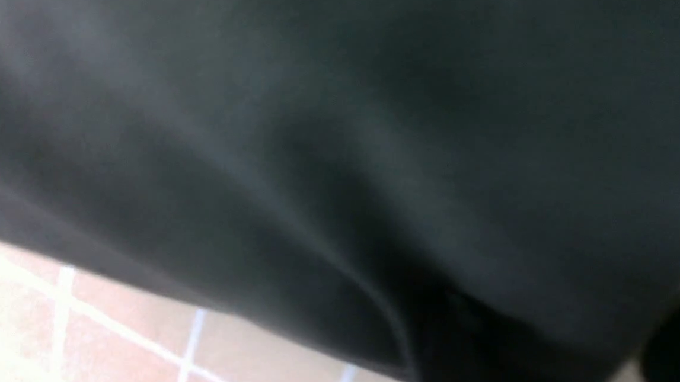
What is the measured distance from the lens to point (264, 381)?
153 mm

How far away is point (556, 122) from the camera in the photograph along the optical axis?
0.099m

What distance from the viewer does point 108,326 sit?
0.553 feet

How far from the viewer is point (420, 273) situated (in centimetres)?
12.2

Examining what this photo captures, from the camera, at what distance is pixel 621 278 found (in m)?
0.105

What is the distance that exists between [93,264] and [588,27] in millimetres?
143

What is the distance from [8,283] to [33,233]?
0.027 metres

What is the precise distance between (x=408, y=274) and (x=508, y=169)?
35mm

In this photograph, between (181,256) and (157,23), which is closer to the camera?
(157,23)

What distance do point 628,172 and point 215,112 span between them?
3.35 inches

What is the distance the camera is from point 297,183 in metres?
0.121

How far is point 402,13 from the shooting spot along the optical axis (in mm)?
98

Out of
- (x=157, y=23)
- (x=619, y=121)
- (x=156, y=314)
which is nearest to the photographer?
(x=619, y=121)

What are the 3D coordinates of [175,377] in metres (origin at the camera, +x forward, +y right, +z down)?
(0.165, -0.050, 0.057)

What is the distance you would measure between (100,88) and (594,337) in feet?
0.411

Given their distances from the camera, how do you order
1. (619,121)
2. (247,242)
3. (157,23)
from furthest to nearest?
(247,242) → (157,23) → (619,121)

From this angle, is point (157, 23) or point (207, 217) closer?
point (157, 23)

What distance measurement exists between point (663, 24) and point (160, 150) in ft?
0.357

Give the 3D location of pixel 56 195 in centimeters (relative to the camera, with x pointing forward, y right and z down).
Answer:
(14.9, -7.6, 0.1)

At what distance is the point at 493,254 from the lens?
11.2 centimetres

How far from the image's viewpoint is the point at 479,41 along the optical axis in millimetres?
96

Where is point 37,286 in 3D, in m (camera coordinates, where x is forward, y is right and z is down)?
(0.174, -0.096, 0.030)

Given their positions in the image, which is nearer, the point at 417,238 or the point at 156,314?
the point at 417,238
